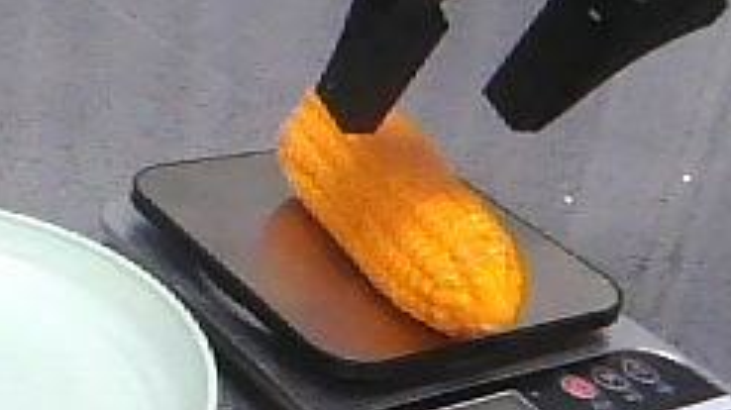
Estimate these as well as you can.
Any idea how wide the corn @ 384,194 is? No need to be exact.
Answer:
4 cm
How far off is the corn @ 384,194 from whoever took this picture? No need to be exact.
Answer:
48 cm
